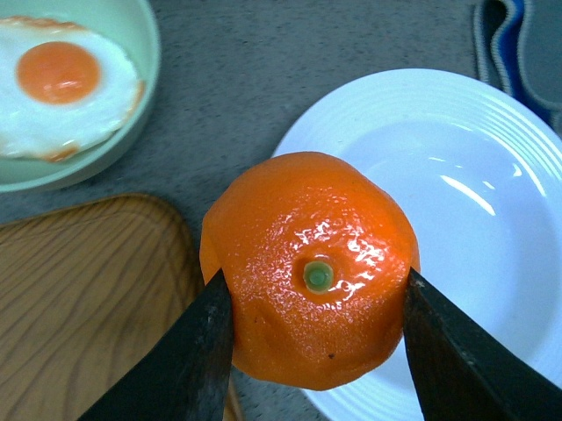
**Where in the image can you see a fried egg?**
61,88

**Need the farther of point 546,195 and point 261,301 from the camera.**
Point 546,195

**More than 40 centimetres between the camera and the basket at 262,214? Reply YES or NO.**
I don't see the basket anywhere in the frame.

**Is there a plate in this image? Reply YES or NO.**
YES

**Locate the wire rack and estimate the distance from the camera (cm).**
No wire rack in view, so I can't say.

